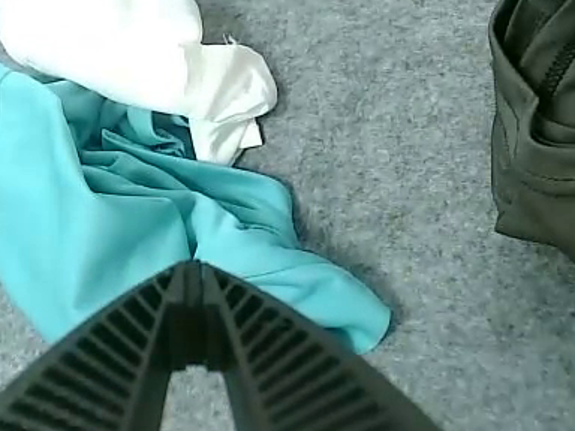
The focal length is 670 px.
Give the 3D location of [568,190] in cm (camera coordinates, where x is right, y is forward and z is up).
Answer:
(9.8, 24.5, 0.9)

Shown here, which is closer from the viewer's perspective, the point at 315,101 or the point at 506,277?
the point at 506,277

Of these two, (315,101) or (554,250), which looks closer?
(554,250)

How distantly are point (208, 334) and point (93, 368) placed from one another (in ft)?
0.087

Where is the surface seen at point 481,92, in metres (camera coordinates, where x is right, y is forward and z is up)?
(0.087, 0.308, 0.056)

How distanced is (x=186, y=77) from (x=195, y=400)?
14.4 centimetres

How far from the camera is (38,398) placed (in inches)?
3.64

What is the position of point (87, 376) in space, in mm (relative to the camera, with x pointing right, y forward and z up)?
(-29, 97, -23)

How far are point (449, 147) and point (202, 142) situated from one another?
0.114 meters

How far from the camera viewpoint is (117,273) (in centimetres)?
26.8

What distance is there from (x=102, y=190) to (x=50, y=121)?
44 mm

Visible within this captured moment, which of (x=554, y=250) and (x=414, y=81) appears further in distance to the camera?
(x=414, y=81)

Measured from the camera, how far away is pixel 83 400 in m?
0.093

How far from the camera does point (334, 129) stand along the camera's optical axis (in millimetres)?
324

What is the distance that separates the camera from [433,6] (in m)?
0.334

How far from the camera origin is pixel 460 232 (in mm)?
286

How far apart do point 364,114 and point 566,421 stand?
15.2 cm

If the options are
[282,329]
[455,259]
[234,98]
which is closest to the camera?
[282,329]

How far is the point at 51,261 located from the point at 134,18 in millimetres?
129

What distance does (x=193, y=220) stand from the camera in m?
0.287

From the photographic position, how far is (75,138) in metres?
0.331

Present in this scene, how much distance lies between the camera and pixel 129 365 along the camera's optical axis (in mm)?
101

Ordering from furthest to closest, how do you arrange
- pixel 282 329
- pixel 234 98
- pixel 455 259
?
1. pixel 234 98
2. pixel 455 259
3. pixel 282 329
